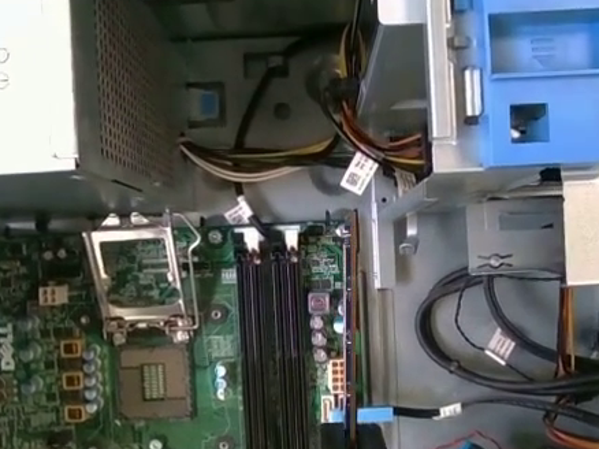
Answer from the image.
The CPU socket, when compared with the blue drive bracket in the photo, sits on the left.
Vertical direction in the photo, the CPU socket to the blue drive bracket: up.
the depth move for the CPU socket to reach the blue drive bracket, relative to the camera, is closer
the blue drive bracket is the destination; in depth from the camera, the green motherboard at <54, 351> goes closer
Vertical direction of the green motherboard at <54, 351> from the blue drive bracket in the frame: down
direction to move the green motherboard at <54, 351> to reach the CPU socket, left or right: right
